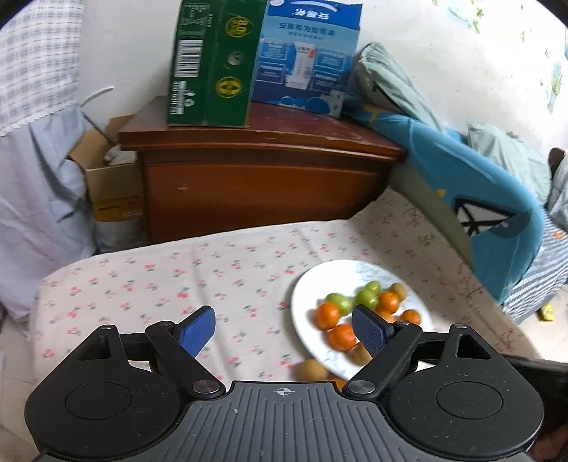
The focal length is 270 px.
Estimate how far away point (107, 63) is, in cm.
47.8
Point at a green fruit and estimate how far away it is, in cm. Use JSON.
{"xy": [365, 297], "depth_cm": 33.1}
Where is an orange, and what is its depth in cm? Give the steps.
Pixel: (326, 316)
Edge pixels: (320, 329), (333, 303)
Apparent size = √((333 − 320)² + (329 − 303)²) = 29 px
Physical size ≈ 3.4 cm
Distance = focal length × physical size / apparent size = 270 × 3.4 / 29 = 31.7 cm
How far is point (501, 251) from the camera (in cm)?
28.5
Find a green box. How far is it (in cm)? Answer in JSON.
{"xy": [217, 34], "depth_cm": 25.0}
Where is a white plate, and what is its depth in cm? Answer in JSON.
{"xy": [342, 276], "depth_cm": 38.1}
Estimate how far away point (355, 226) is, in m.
0.501
